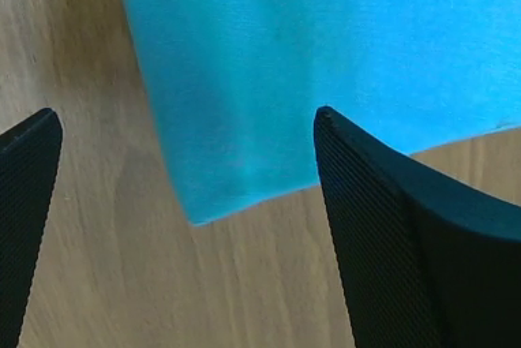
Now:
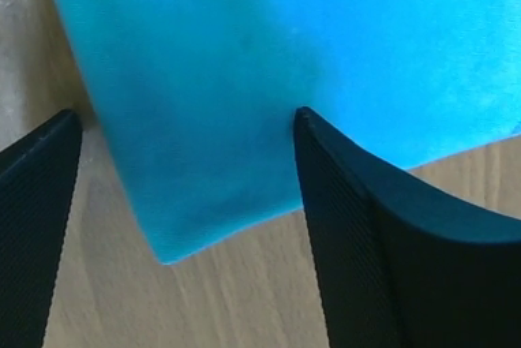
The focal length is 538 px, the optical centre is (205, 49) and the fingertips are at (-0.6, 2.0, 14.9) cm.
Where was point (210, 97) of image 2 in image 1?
[244, 81]
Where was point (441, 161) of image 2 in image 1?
[433, 150]
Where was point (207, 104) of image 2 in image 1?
[242, 87]
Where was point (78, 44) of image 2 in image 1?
[138, 26]
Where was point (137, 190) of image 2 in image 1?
[176, 158]
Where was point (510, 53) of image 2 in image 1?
[496, 58]
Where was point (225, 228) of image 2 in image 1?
[244, 200]
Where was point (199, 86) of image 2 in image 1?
[236, 71]
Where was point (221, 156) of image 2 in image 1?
[249, 134]
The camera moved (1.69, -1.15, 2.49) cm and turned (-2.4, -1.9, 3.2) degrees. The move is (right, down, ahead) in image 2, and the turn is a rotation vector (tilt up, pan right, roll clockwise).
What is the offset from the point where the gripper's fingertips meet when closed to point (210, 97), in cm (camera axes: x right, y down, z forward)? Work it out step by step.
Match in image 1: (244, 81)
Lens distortion: small
Without the rotation = (244, 81) rotated by (2.4, 1.9, -3.2) degrees = (263, 56)
Shift in x = 263 − 210 = 53 px
Pixels from centre = 263 − 205 = 58 px
Depth = (focal length × move right − pixels from centre × move ahead) ÷ shift = (538 × 1.69 − 58 × 2.49) ÷ 53 = (909.22 − 144.42) ÷ 53 = 764.8 ÷ 53 = 14.4 cm
Right of the camera = (x − centre x) × depth ÷ focal length = (210 − 205) × 14.4 ÷ 538 = 0.1 cm
Down from the camera = (y − centre y) × depth ÷ focal length = (97 − 49) × 14.4 ÷ 538 = 1.3 cm
Offset = (right, down, depth) − fingertips = (0.1, 1.3, 14.4) − (-0.6, 2.0, 14.9) = (0.7, -0.7, -0.5) cm
Between the fingers? yes
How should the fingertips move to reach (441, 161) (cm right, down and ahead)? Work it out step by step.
Match in image 1: (433, 150)
Lens distortion: small
Without the rotation = (433, 150) rotated by (2.4, 1.9, -3.2) degrees = (458, 115)
Shift in y = 115 − 161 = -46 px
Pixels from centre = 115 − 49 = 66 px
Depth = (focal length × move down − pixels from centre × move ahead) ÷ shift = (538 × (-1.15) − 66 × 2.49) ÷ (-46) = (-618.7 − 164.34) ÷ (-46) = -783.04 ÷ (-46) = 17.0 cm
Right of the camera = (x − centre x) × depth ÷ focal length = (441 − 205) × 17.0 ÷ 538 = 7.5 cm
Down from the camera = (y − centre y) × depth ÷ focal length = (161 − 49) × 17.0 ÷ 538 = 3.5 cm
Offset = (right, down, depth) − fingertips = (7.5, 3.5, 17.0) − (-0.6, 2.0, 14.9) = (8.1, 1.5, 2.1) cm
Between the fingers? no
